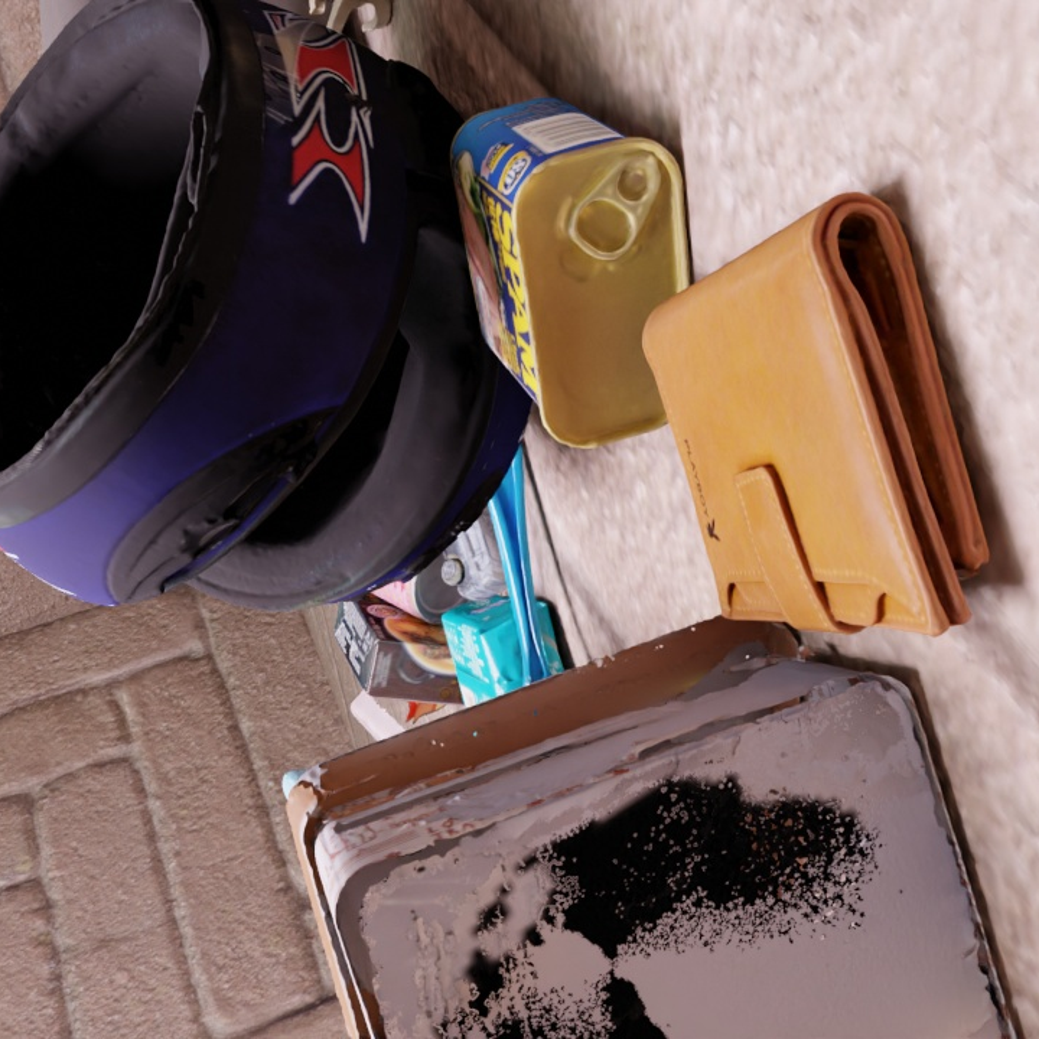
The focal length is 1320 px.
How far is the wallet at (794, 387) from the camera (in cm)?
36.8
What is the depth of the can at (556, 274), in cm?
46.1
